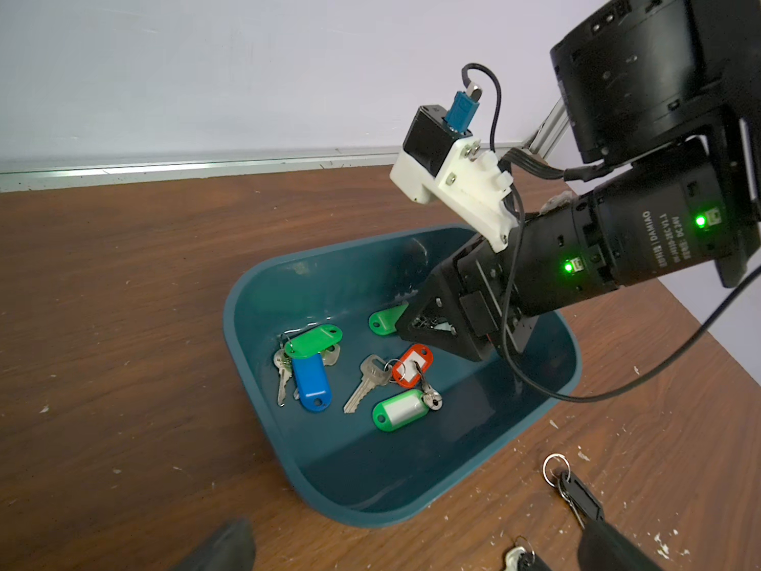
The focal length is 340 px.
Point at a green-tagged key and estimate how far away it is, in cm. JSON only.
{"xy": [325, 335], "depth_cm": 27.4}
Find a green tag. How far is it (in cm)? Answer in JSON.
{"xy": [383, 321], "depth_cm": 30.6}
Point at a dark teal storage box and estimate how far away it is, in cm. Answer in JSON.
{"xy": [365, 476], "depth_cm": 23.8}
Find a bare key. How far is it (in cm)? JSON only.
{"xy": [376, 376], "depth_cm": 27.9}
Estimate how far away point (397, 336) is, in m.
0.308
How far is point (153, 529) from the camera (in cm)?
18.5
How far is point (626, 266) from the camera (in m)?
0.179
